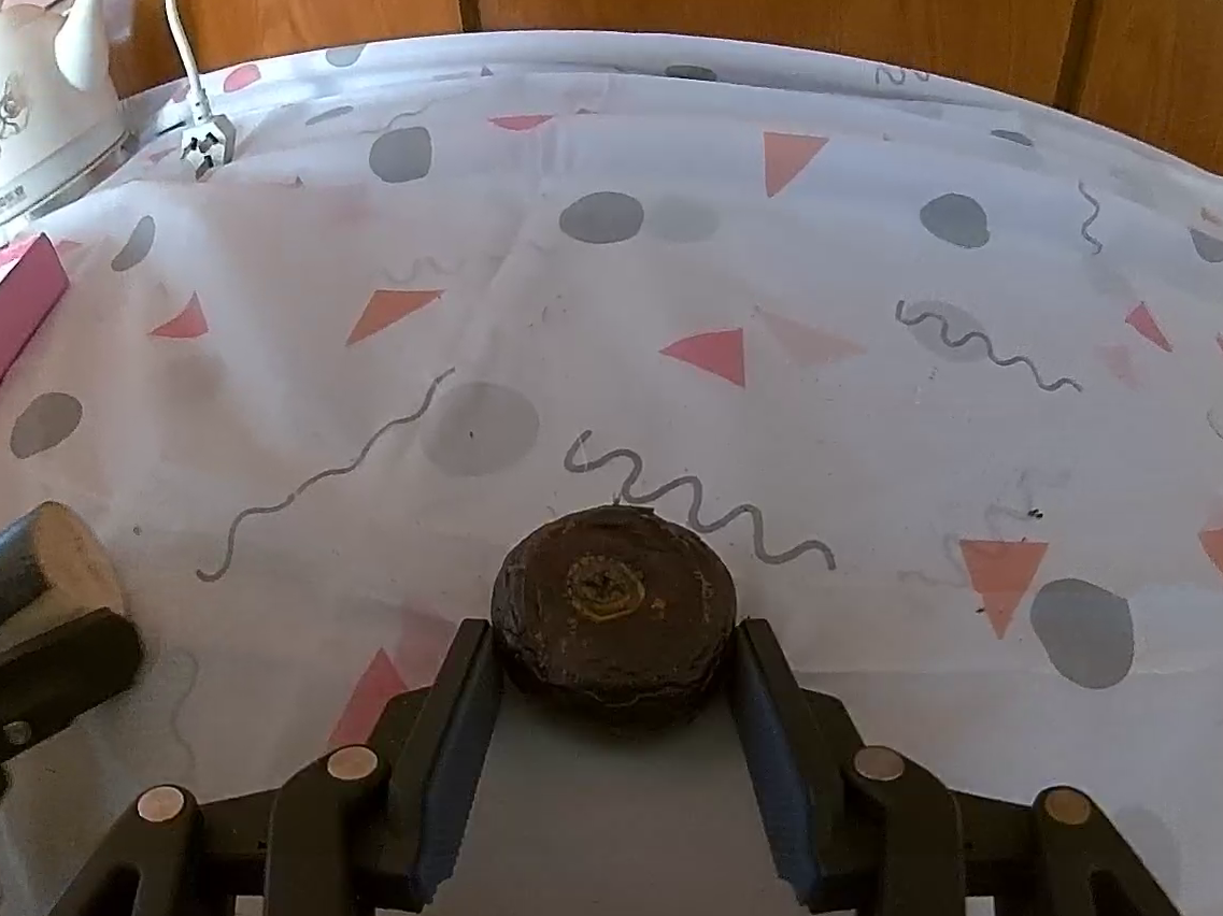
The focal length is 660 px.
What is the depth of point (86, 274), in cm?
22.9
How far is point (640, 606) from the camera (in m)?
0.108
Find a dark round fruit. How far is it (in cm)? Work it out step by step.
Position in the image: (612, 605)
Edge pixels: (501, 568), (724, 656)
Span in the image = sqrt((724 - 501)**2 + (656 - 568)**2) = 240 px
True span ~ 4.1 cm
Distance = focal length * true span / span in the image = 660 * 4.1 / 240 = 11.3 cm
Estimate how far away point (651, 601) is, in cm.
10.8
